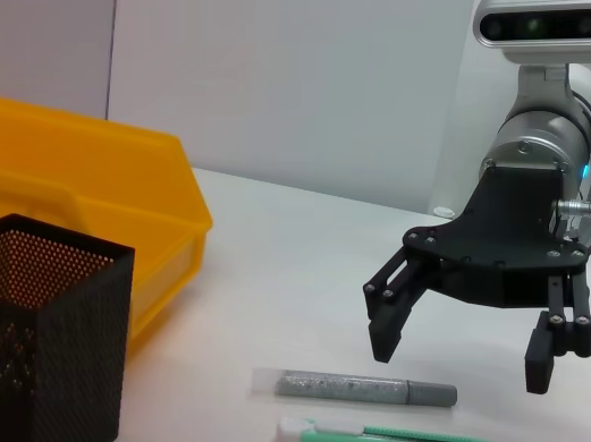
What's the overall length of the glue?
13.1 cm

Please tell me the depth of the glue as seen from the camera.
43.1 cm

